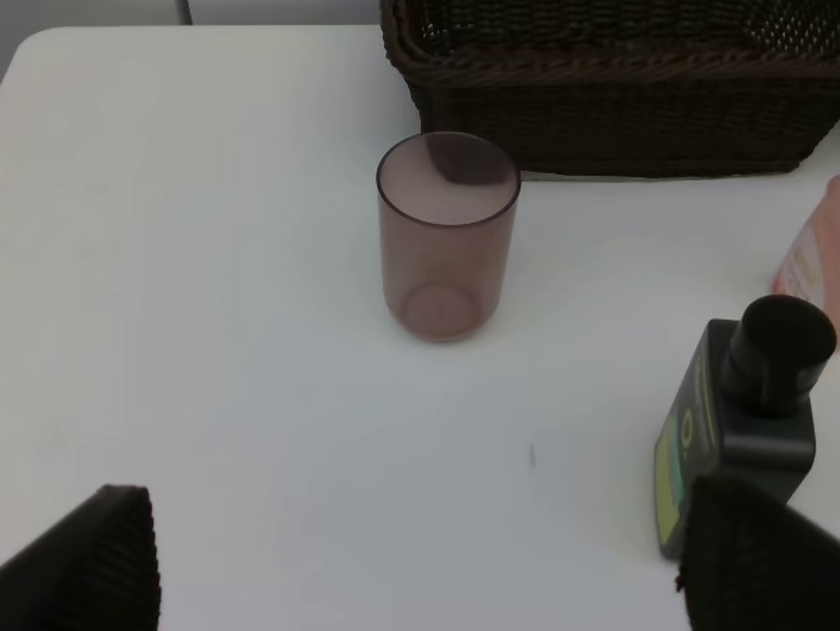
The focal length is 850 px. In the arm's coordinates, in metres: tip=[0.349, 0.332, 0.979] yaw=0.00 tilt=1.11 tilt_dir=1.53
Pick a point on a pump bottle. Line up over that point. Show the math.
Pump bottle: pixel (749, 421)
Where the gripper would land: below the picture
Gap right in the picture ≈ 0.136 m
Gap up in the picture ≈ 0.108 m
Picture right, in the arm's axes = (cos(yaw), sin(yaw)) = (cos(0.00), sin(0.00)) = (1.000, 0.000)
Picture up, in the arm's axes = (-sin(yaw), cos(yaw)) = (0.000, 1.000)
Move = gap right × picture right + gap up × picture up = 0.136 × (1.000, 0.000) + 0.108 × (0.000, 1.000) = (0.136, 0.108) m
Goal = tip + move = (0.349, 0.332) + (0.136, 0.108) = (0.485, 0.440) m
Length of the move = √(0.136² + 0.108²) = 0.174 m
Lined up before the move (within 0.02 m)? 0.174 ≥ 0.02, so no
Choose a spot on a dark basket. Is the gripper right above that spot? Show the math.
Dark basket: pixel (615, 69)
Where the gripper would land: below the picture
Gap right in the picture ≈ 0.129 m
Gap up in the picture ≈ 0.331 m
Picture right, in the arm's axes = (cos(yaw), sin(yaw)) = (cos(0.00), sin(0.00)) = (1.000, 0.000)
Picture up, in the arm's axes = (-sin(yaw), cos(yaw)) = (0.000, 1.000)
Move = gap right × picture right + gap up × picture up = 0.129 × (1.000, 0.000) + 0.331 × (0.000, 1.000) = (0.129, 0.331) m
Goal = tip + move = (0.349, 0.332) + (0.129, 0.331) = (0.478, 0.663) m
Length of the move = √(0.129² + 0.331²) = 0.355 m
Lined up (within 0.02 m)? 0.355 ≥ 0.02, so no
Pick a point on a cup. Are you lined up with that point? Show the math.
Cup: pixel (446, 234)
Where the gripper would land: below the picture
Gap right in the picture ≈ 0.035 m
Gap up in the picture ≈ 0.219 m
Picture right, in the arm's axes = (cos(yaw), sin(yaw)) = (cos(0.00), sin(0.00)) = (1.000, 0.000)
Picture up, in the arm's axes = (-sin(yaw), cos(yaw)) = (0.000, 1.000)
Move = gap right × picture right + gap up × picture up = 0.035 × (1.000, 0.000) + 0.219 × (0.000, 1.000) = (0.035, 0.219) m
Goal = tip + move = (0.349, 0.332) + (0.035, 0.219) = (0.384, 0.551) m
Length of the move = √(0.035² + 0.219²) = 0.222 m
Lined up (within 0.02 m)? 0.222 ≥ 0.02, so no
